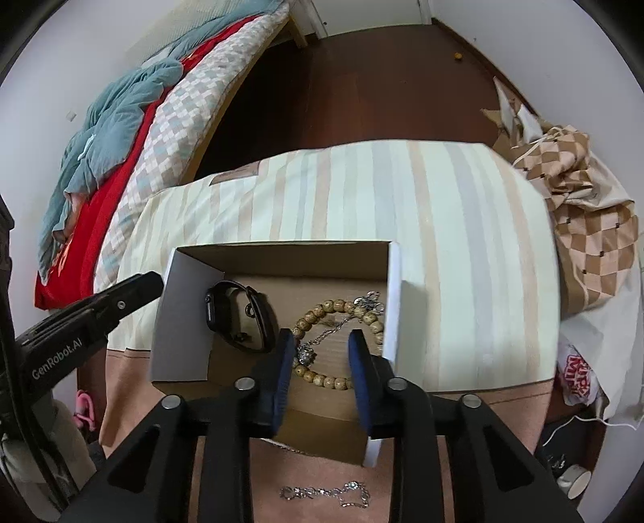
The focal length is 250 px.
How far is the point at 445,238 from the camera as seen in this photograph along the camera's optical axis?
0.594 feet

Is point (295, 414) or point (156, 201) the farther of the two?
point (156, 201)

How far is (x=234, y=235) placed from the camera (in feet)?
0.824

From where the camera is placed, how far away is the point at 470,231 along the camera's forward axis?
17.3 cm

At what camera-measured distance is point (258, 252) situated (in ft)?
0.556

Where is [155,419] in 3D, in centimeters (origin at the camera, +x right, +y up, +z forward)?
(-5.1, -4.5, 5.4)

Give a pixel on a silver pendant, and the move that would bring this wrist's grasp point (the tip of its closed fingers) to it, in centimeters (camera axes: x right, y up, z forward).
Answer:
(306, 354), offset (-1.2, -2.8, 6.1)

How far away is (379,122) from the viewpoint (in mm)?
815

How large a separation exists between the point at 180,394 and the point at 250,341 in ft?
0.261

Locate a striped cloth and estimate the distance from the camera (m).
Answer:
(462,241), 0.175 m

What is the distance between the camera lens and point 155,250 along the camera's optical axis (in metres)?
0.303

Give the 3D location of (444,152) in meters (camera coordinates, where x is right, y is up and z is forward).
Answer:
(0.121, 0.117, 0.198)

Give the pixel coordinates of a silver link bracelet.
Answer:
[326, 493]

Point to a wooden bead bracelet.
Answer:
(338, 345)

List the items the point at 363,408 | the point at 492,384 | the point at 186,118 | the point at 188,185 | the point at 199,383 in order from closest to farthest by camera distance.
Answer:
the point at 363,408, the point at 492,384, the point at 199,383, the point at 188,185, the point at 186,118

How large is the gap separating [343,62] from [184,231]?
1454 mm

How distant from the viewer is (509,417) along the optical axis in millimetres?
123

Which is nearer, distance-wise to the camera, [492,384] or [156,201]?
[492,384]

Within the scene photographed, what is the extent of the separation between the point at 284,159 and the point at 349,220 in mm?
121

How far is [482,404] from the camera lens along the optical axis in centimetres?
6.1

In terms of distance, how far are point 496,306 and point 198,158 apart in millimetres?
645

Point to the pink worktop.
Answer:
(443, 442)
